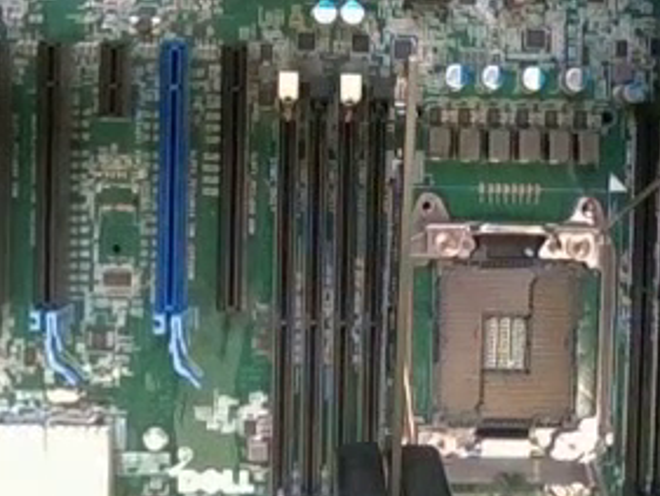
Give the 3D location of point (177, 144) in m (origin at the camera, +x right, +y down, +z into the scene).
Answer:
(-0.051, -0.035, 0.309)

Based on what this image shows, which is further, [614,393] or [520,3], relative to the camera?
[614,393]

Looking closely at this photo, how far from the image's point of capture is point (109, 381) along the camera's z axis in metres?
0.323

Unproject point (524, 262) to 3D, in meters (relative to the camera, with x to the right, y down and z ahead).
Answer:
(0.068, 0.005, 0.323)

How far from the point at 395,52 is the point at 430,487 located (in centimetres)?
21.0

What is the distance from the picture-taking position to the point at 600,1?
1.048ft

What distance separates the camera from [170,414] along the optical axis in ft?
1.065

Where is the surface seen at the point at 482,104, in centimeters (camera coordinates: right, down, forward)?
(5.3, -5.0, 32.1)

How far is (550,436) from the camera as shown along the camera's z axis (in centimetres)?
33.0

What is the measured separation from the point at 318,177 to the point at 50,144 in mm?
91

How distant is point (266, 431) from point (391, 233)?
8.1 centimetres

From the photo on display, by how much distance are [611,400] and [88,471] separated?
18.4 centimetres

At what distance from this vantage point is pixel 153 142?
1.039ft

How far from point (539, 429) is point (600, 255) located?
65mm

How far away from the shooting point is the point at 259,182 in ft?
1.049

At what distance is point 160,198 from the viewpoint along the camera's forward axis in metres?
0.311

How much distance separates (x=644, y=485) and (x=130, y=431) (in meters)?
0.182

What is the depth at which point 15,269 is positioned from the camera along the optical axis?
318 mm

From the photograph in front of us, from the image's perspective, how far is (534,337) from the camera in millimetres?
327
